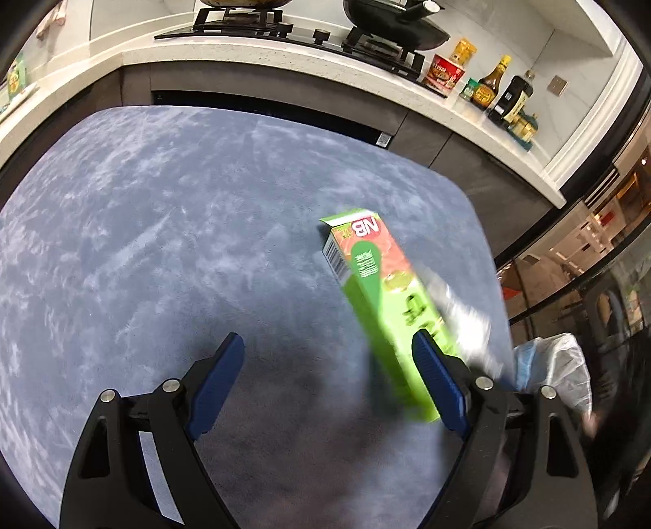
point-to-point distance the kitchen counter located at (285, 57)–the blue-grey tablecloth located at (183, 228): 39.6 cm
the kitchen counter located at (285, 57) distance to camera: 34.3 cm
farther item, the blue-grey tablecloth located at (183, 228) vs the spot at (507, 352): The spot at (507, 352)
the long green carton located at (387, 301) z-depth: 15.5 cm
